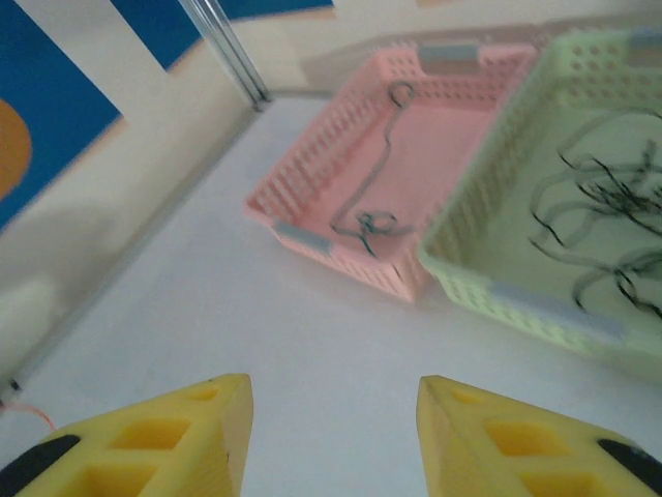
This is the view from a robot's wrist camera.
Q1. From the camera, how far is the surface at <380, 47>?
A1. roughly 57.9cm

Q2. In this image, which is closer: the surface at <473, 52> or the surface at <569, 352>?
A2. the surface at <569, 352>

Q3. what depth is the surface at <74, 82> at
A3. roughly 59.7cm

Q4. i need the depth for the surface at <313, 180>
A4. roughly 51.2cm

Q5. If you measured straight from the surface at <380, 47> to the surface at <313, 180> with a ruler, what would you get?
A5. roughly 23.3cm

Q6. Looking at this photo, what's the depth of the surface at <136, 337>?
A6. roughly 52.2cm

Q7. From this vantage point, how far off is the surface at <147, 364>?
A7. roughly 48.5cm

